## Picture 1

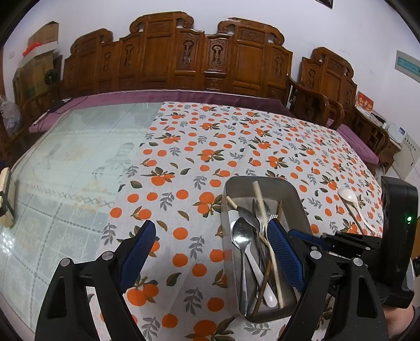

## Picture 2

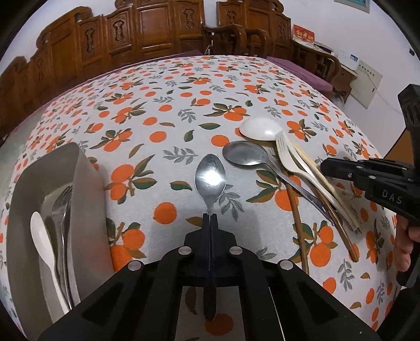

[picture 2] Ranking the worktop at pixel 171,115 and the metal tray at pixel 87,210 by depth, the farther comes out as the worktop.
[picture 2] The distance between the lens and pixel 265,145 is 19 cm.
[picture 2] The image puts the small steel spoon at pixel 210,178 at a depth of 15 cm.
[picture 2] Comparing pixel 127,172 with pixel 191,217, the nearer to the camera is pixel 191,217.
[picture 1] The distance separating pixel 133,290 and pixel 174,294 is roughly 6 cm.
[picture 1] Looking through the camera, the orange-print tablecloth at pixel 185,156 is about 37 cm away.
